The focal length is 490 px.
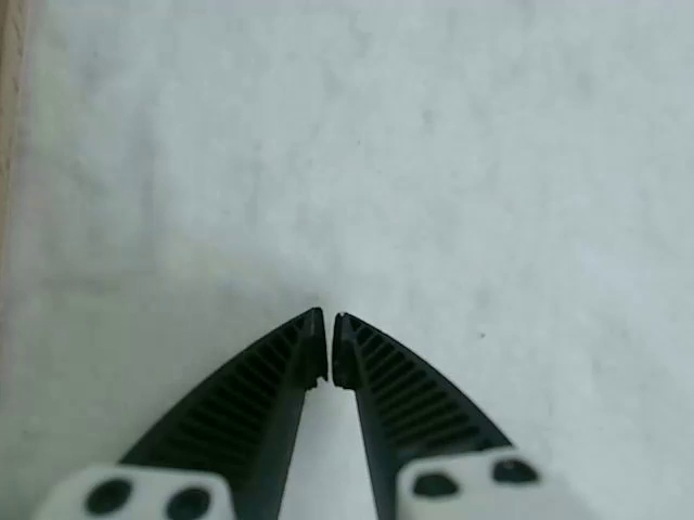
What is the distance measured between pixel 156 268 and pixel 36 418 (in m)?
0.057

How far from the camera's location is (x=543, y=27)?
0.198m

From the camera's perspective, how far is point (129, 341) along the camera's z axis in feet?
0.508

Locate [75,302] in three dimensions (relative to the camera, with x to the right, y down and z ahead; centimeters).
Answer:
(-8.9, 1.3, 15.3)

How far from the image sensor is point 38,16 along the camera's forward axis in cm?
15.6

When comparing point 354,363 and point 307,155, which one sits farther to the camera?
point 307,155

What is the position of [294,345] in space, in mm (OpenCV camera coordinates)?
(-15, 19, 112)

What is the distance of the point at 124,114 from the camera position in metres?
0.157

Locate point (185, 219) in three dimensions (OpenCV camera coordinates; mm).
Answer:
(-57, -13, 159)

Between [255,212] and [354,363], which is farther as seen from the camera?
[255,212]

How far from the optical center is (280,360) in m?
0.108

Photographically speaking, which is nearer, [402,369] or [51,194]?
[402,369]

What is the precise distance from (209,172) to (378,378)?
9.6 centimetres

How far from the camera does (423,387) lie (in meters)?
0.097

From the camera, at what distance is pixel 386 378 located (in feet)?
0.330

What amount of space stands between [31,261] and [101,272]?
0.020 meters

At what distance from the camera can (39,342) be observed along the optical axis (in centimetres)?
15.1

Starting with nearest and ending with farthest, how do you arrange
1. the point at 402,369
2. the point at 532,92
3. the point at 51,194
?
the point at 402,369 < the point at 51,194 < the point at 532,92

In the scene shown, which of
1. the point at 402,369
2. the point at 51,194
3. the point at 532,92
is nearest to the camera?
the point at 402,369

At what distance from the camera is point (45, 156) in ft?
0.504

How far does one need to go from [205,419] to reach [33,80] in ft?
0.438
